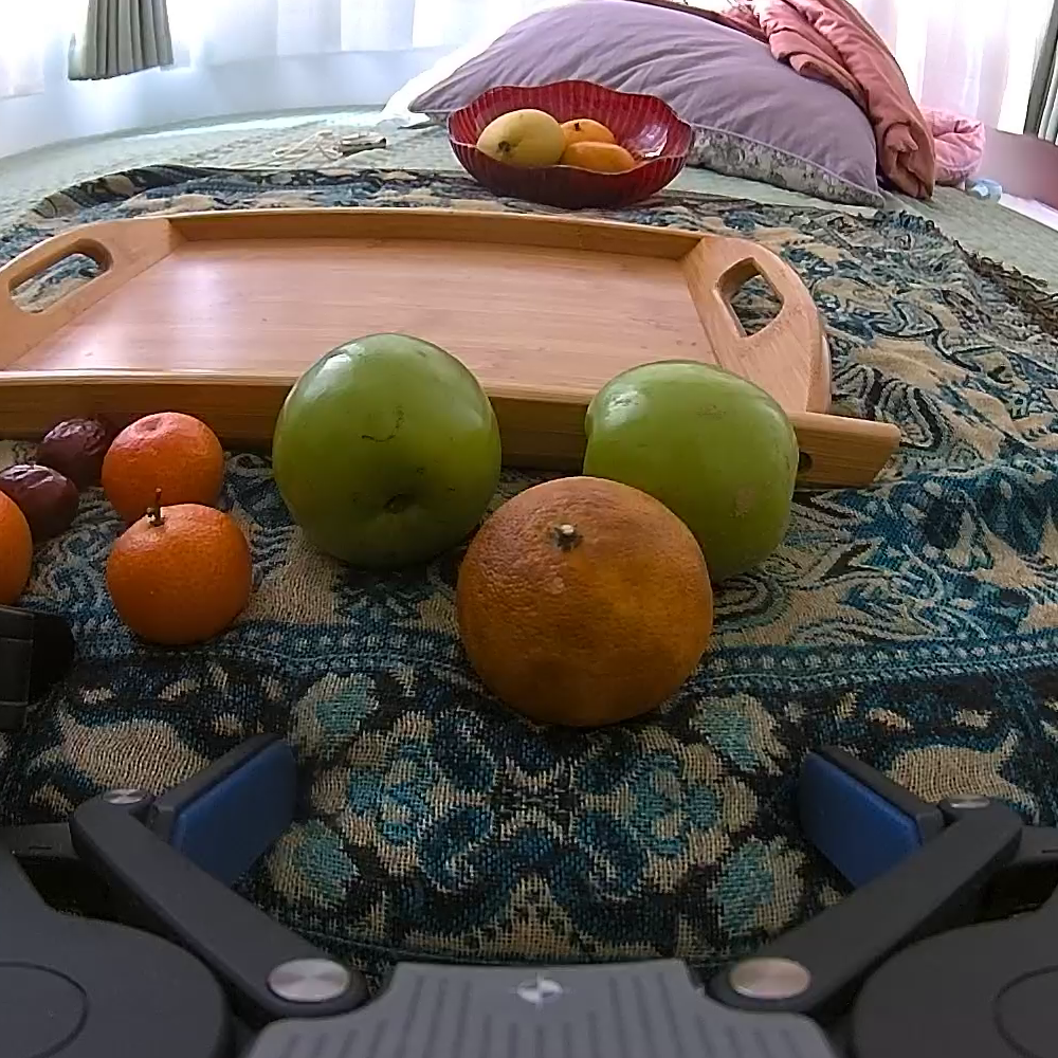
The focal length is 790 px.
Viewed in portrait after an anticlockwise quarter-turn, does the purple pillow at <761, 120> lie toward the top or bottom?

top

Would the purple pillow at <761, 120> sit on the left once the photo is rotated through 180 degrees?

yes

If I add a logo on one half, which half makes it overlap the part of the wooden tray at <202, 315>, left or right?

left

